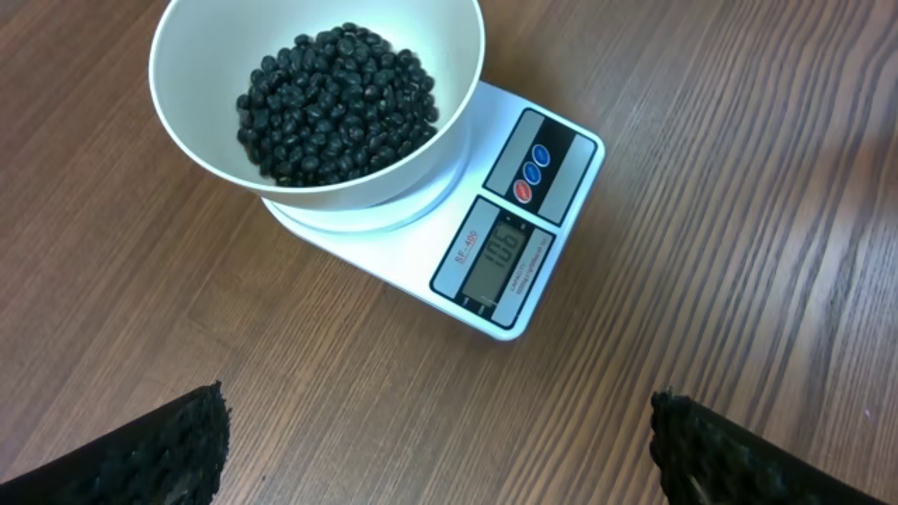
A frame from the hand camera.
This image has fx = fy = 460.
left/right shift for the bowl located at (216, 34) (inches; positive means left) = 5
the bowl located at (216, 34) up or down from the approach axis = up
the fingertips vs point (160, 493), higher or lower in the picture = higher
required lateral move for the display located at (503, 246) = right
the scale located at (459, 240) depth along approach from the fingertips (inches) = 7
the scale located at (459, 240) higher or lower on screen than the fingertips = higher
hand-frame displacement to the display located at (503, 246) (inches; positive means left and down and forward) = [-1, 2, 7]
